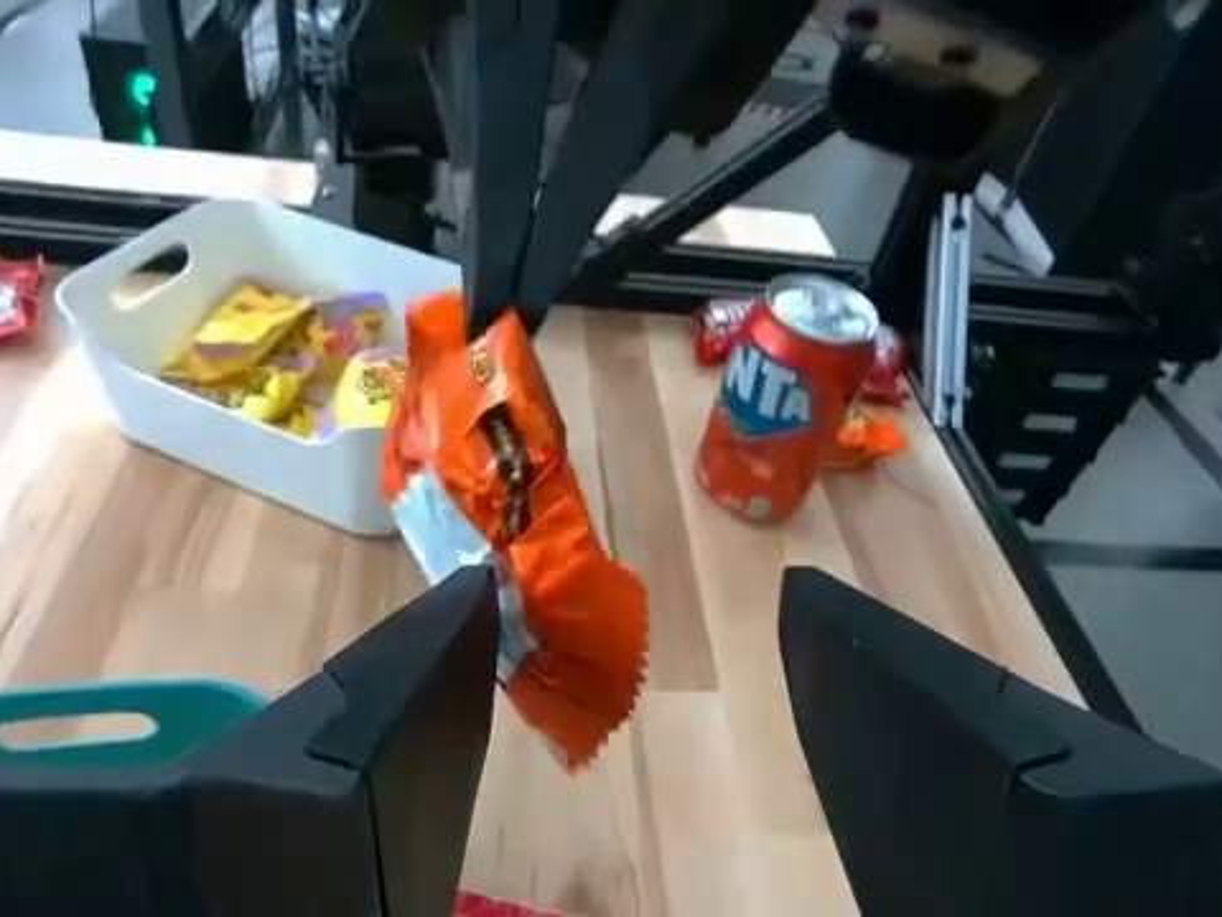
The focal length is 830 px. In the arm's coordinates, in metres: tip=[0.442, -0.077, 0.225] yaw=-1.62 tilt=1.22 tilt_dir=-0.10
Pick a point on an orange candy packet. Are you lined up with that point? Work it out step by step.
Orange candy packet: at (505, 497)
Spot straight below the gripper: (646, 617)
Gap right in the picture: about -0.020 m
Gap up in the picture: about 0.008 m
Picture right, in the arm's axes = (cos(yaw), sin(yaw)) = (cos(-1.62), sin(-1.62)) = (-0.049, -0.999)
Picture up, in the arm's axes = (-sin(yaw), cos(yaw)) = (0.999, -0.049)
Move = gap right * picture right + gap up * picture up = -0.020 * (-0.049, -0.999) + 0.008 * (0.999, -0.049) = (0.009, 0.020) m
New position = tip + move = (0.442, -0.077) + (0.009, 0.020) = (0.451, -0.057) m
Distance to move = sqrt(0.009^2 + 0.020^2) = 0.022 m
Lined up (within 0.02 m)? 0.022 >= 0.02, so no
